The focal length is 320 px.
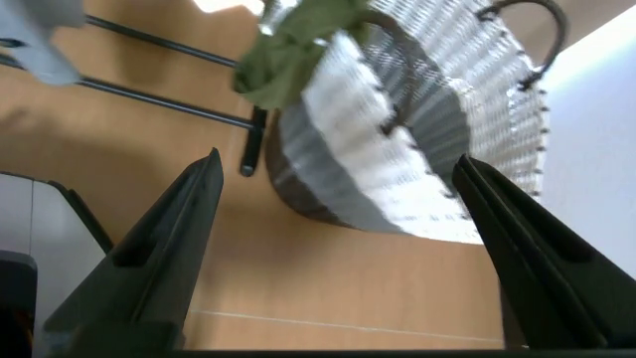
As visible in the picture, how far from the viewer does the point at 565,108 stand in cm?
79.4

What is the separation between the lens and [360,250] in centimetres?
73.4

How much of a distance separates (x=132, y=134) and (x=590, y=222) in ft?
3.25

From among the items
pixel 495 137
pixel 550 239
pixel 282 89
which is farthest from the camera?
pixel 495 137

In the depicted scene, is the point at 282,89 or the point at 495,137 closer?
the point at 282,89

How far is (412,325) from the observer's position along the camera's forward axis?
28.91 inches

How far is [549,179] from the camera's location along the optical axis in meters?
0.81

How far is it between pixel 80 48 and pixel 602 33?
1136 millimetres

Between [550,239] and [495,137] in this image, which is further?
[495,137]

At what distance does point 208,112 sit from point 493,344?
88.1 cm

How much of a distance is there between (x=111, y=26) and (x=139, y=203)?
36.2 cm

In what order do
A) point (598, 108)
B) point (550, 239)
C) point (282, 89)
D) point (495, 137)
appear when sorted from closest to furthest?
1. point (550, 239)
2. point (282, 89)
3. point (495, 137)
4. point (598, 108)

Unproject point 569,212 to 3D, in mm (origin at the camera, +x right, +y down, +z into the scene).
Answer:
(593, 73, 747)

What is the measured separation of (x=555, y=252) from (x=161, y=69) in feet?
2.40

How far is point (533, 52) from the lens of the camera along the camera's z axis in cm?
82.0

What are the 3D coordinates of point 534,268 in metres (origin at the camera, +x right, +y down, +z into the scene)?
(0.076, 0.031, 0.112)

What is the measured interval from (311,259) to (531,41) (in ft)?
2.53

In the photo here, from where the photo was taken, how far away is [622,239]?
0.65 m

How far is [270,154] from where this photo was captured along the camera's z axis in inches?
25.61

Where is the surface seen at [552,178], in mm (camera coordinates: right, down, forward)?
(593, -7, 805)

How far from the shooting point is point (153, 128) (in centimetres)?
64.2

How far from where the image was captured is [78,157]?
1.914 ft
